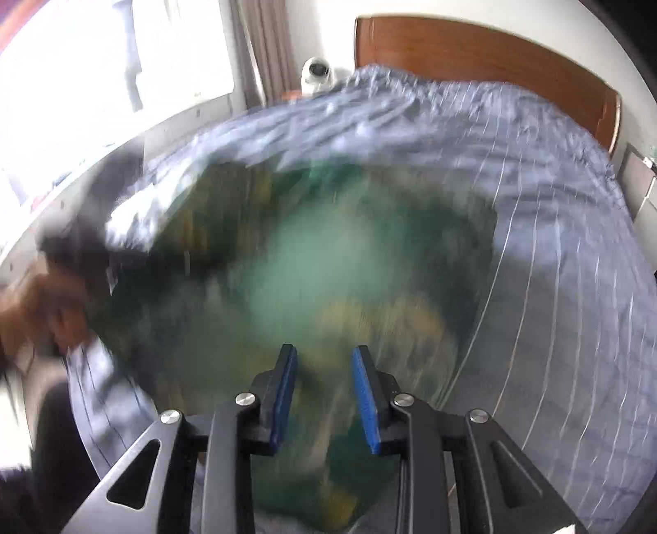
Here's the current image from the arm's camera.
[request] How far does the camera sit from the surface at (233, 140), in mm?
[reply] 586 millimetres
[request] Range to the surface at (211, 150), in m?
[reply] 0.561 metres
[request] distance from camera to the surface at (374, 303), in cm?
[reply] 14.0 centimetres
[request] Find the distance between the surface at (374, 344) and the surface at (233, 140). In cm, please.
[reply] 68.6 centimetres
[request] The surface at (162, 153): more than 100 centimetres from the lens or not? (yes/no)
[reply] yes
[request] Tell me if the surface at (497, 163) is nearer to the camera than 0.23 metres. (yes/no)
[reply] no
